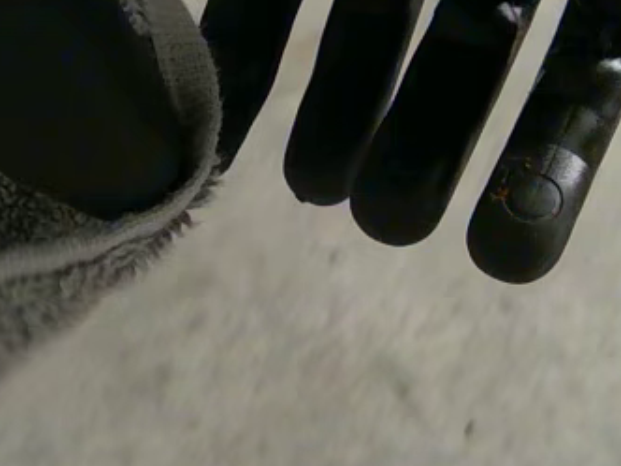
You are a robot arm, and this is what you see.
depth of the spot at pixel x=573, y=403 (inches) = 24.6
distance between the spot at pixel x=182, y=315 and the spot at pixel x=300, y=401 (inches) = 4.7
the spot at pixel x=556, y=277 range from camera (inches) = 26.0
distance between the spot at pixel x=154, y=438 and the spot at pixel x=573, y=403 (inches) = 13.8
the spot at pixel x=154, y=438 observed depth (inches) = 22.4
